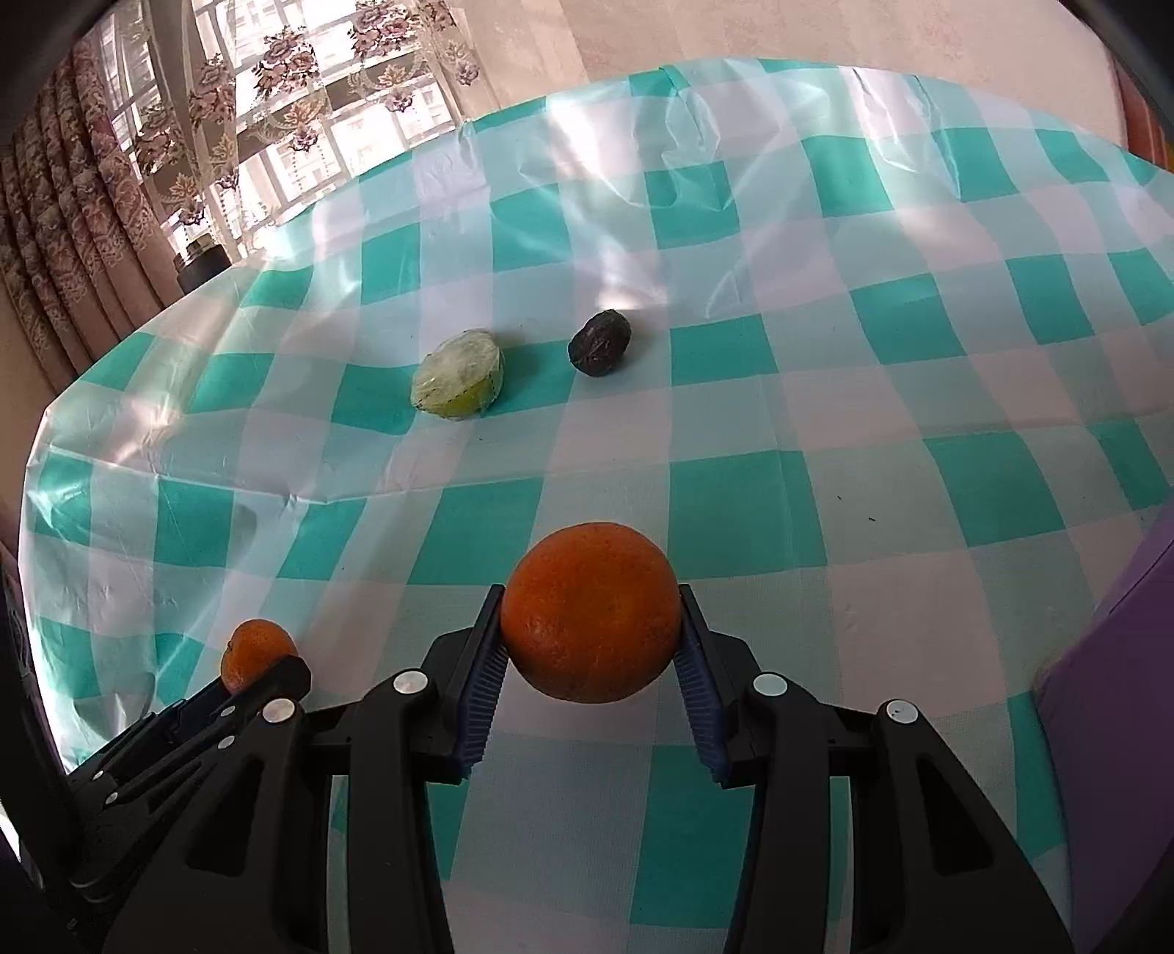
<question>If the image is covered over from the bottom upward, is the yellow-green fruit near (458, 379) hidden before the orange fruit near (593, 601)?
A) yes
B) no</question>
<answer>B)</answer>
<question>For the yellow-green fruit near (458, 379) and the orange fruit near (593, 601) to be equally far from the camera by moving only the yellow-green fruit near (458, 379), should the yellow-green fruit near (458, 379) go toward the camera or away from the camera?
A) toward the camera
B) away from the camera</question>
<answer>A)</answer>
